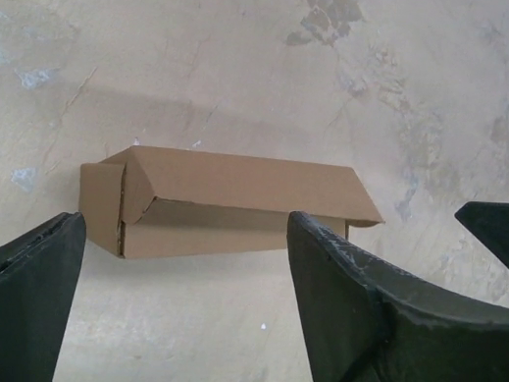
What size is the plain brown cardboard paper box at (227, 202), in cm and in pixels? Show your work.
Real span ≈ 20.6 cm
Edges: (79, 202), (372, 202)
Span in the image = 372 − 79 = 293 px
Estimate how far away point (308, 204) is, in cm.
26.6
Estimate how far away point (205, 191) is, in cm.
22.2
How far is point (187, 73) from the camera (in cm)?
35.3
